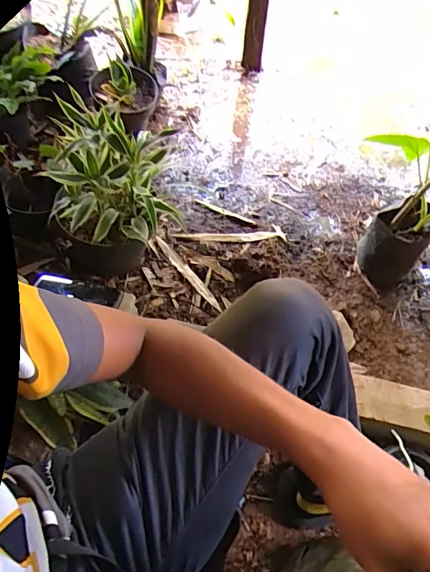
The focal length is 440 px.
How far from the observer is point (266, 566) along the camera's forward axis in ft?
2.52

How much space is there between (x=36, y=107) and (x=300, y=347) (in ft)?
3.62

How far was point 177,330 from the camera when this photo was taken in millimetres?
452

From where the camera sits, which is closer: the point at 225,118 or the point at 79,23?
the point at 79,23

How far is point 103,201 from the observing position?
0.86 meters

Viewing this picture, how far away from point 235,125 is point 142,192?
2.282 feet

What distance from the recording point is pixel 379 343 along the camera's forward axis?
1.05 meters

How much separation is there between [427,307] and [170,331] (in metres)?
0.91

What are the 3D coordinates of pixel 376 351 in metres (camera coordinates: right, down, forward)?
(0.382, 0.155, 1.035)

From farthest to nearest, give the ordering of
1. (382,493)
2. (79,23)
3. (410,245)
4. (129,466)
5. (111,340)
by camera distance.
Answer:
(79,23) > (410,245) > (129,466) > (111,340) > (382,493)

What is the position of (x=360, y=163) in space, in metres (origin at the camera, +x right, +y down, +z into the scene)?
(0.450, -0.381, 1.358)

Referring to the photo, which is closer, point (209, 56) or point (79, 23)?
point (79, 23)

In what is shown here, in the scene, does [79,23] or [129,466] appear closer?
[129,466]

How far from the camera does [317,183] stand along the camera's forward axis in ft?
4.26

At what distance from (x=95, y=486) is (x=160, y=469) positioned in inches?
3.15

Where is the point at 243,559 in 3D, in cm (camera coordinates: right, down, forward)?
(5.0, 48.2, 77.3)

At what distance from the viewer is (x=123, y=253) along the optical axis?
103.8 cm

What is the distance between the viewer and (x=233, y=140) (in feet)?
4.49

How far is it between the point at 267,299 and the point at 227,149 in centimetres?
95.9

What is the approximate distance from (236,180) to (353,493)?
3.600ft

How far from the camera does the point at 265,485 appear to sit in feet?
2.73

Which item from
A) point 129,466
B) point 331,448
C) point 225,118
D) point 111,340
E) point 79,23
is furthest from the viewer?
point 225,118

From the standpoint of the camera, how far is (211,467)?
0.47 m
